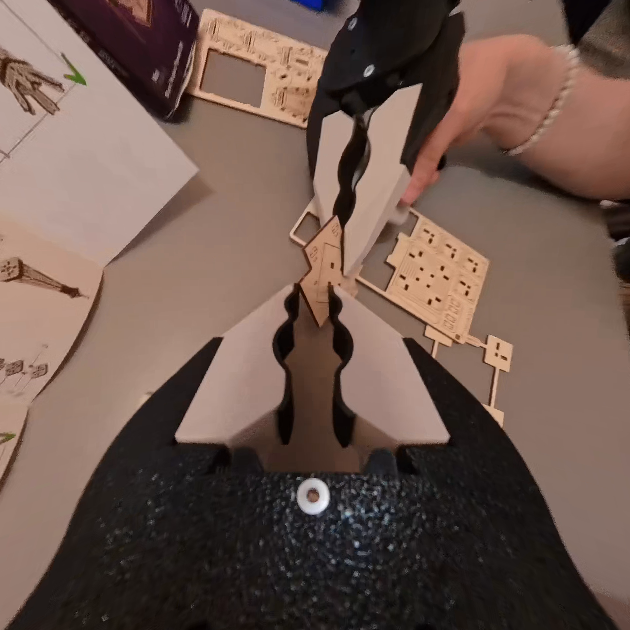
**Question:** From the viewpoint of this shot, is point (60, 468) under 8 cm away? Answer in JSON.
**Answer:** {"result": false}

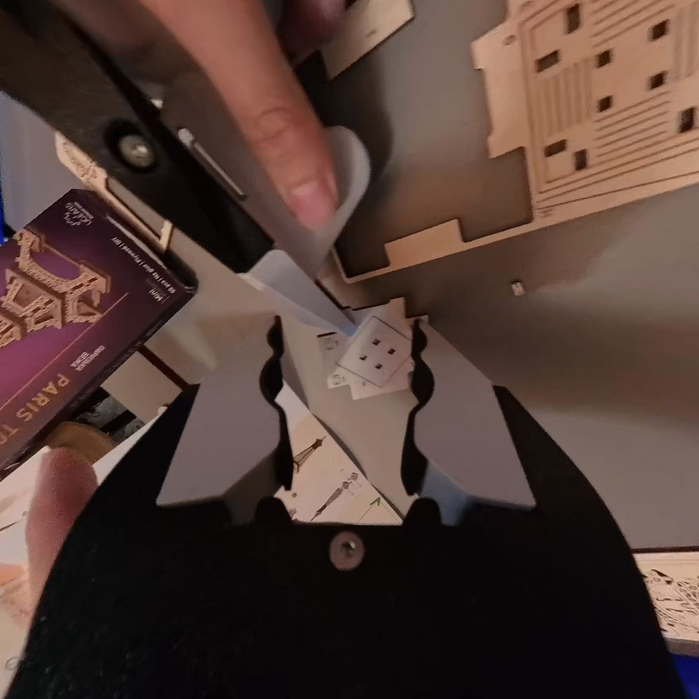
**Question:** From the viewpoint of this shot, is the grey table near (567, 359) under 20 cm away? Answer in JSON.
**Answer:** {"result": true}

